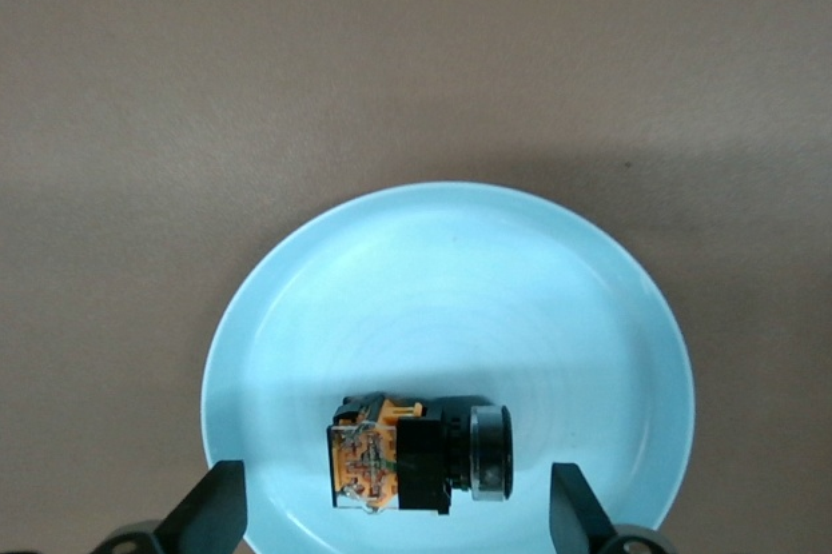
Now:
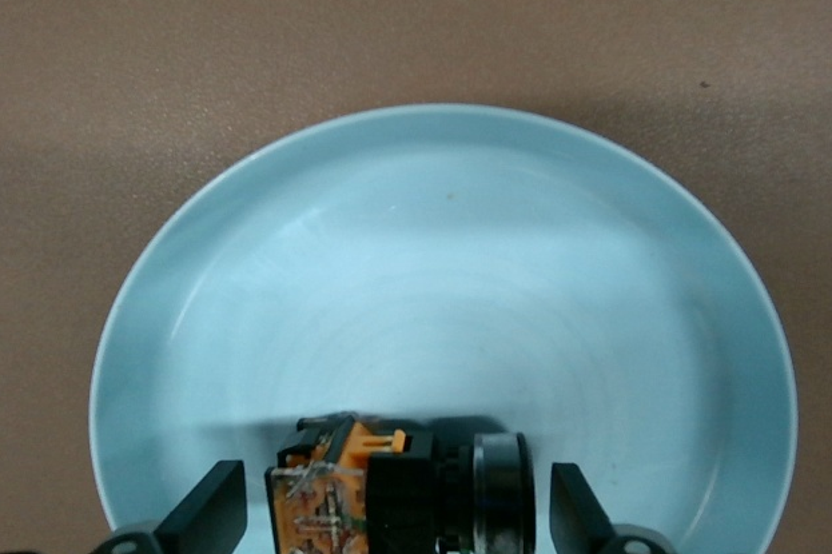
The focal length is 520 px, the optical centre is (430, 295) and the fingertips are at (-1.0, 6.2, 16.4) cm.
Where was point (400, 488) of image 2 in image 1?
[420, 440]
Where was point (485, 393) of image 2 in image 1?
[478, 376]
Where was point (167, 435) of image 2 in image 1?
[250, 401]
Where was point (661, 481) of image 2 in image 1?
[607, 444]
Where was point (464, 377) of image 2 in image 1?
[463, 365]
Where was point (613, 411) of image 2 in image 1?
[571, 392]
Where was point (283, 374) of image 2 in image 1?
[334, 362]
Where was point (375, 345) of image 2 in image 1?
[400, 341]
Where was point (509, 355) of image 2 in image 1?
[495, 350]
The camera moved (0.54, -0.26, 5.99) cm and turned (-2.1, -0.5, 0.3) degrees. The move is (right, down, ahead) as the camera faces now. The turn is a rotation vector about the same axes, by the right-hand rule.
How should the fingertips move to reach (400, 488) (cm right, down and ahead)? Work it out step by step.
In image 1: (420, 440)
Lens distortion: small
Without the rotation = (420, 440) rotated by (2.1, 0.5, -0.3) degrees = (425, 420)
Shift in y = 420 - 488 = -68 px
Pixels from centre = 420 - 295 = 125 px
Depth = (focal length · move down - pixels from centre · move ahead) / shift = (520 · (-0.26) - 125 · 5.99) / (-68) = (-135.2 - 748.75) / (-68) = -883.95 / (-68) = 13.0 cm
Right of the camera = (x - centre x) · depth / focal length = (400 - 430) · 13.0 / 520 = -0.8 cm
Down from the camera = (y - centre y) · depth / focal length = (488 - 295) · 13.0 / 520 = 4.8 cm
From the fingertips = (right, down, depth) - fingertips = (-0.8, 4.8, 13.0) - (-1.0, 6.2, 16.4) = (0.2, -1.4, -3.4) cm
If I closed now, would that point be between the fingertips? maybe
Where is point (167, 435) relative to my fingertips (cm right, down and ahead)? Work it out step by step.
In image 1: (250, 401)
Lens distortion: small
Without the rotation = (250, 401) rotated by (2.1, 0.5, -0.3) degrees = (257, 382)
Shift in x = 257 - 167 = 90 px
Pixels from centre = 257 - 430 = -173 px
Depth = (focal length · move right - pixels from centre · move ahead) / shift = (520 · 0.54 - (-173) · 5.99) / 90 = (280.8 - (-1036.27)) / 90 = 1317.07 / 90 = 14.6 cm
Right of the camera = (x - centre x) · depth / focal length = (167 - 430) · 14.6 / 520 = -7.4 cm
Down from the camera = (y - centre y) · depth / focal length = (435 - 295) · 14.6 / 520 = 3.9 cm
From the fingertips = (right, down, depth) - fingertips = (-7.4, 3.9, 14.6) - (-1.0, 6.2, 16.4) = (-6.4, -2.3, -1.8) cm
If I closed now, would that point be between the fingertips? no
